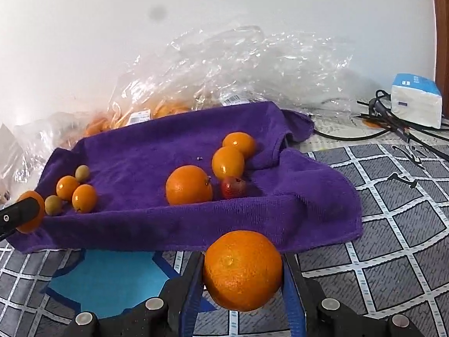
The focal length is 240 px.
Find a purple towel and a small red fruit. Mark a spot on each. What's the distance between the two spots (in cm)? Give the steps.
Purple towel: at (301, 202), depth ≈ 15.6 cm
Small red fruit: at (232, 186), depth ≈ 19.8 cm
Gap across the image ≈ 4.9 cm
Depth gap = 19.8 − 15.6 = 4.2 cm
Straight-line distance = √(gap across the image² + depth gap²) = √(4.9² + 4.2²) = 6.5 cm
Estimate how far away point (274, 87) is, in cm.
34.4
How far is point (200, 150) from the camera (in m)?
0.293
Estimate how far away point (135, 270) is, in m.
0.171
